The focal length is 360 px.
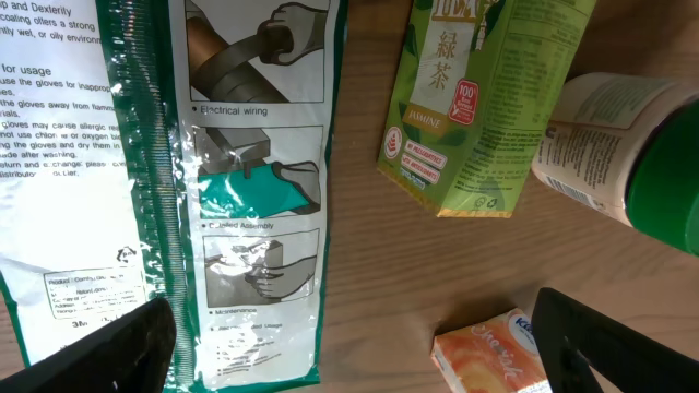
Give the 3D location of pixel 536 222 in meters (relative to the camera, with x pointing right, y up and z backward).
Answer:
(0.126, -0.018, -0.233)

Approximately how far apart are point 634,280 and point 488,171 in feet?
0.905

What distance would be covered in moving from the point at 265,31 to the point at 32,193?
4.07 inches

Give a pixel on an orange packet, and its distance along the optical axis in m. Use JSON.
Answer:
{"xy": [493, 355], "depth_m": 0.233}

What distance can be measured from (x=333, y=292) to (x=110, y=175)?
126 millimetres

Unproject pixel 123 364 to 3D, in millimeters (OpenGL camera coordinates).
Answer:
(-47, -36, -75)

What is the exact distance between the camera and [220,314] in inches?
6.67

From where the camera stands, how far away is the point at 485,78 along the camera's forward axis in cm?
11.8

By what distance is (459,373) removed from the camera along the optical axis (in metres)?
0.226

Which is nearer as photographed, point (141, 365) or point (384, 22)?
point (141, 365)

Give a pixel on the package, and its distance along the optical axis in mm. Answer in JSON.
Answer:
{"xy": [164, 164], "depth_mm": 133}

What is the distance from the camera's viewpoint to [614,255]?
0.910 feet

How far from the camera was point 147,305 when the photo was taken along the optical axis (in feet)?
0.284

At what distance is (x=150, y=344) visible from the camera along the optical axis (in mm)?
84

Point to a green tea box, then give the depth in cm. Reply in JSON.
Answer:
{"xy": [480, 98], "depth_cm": 12.0}

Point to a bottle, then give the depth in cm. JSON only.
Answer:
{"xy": [612, 142], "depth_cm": 15.1}

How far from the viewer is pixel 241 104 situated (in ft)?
0.434

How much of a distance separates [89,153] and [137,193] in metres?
0.021

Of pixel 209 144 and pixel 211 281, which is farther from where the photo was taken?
pixel 211 281

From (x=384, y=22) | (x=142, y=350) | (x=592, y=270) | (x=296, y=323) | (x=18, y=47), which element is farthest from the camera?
(x=592, y=270)

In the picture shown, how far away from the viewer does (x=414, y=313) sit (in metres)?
0.233
